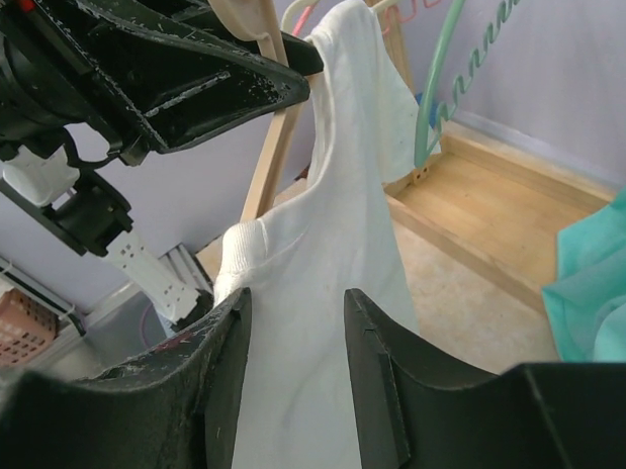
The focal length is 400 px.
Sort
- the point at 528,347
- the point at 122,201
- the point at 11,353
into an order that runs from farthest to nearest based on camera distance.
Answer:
the point at 11,353
the point at 528,347
the point at 122,201

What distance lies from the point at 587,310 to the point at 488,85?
23.23 inches

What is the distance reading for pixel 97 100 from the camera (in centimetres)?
18.5

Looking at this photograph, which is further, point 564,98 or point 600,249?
point 564,98

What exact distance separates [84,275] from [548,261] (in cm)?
95.7

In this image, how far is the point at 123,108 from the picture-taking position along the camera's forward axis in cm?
18.6

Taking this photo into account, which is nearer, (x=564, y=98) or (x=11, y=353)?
(x=564, y=98)

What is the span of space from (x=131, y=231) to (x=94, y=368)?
0.469 meters

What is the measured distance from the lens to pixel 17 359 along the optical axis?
0.879m

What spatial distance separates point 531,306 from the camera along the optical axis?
2.123 ft

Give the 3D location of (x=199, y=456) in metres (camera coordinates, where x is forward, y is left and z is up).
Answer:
(0.081, 0.023, -0.046)

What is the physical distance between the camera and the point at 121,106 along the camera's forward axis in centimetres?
18.5

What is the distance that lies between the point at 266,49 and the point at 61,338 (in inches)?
39.43

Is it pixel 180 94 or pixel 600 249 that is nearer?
pixel 180 94

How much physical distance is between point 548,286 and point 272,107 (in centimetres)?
55.8

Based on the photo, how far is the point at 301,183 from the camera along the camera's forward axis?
3.372 feet

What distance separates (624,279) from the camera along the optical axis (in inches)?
15.93

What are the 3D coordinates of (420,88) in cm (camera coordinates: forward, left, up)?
(107.8, -29.1, 39.7)

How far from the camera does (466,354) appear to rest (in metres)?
0.636

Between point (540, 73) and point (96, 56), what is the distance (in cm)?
84.5

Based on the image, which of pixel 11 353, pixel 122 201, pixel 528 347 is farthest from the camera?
pixel 11 353

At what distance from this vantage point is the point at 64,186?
0.456 m

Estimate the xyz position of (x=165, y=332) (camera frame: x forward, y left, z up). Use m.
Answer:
(0.837, 0.315, -0.208)
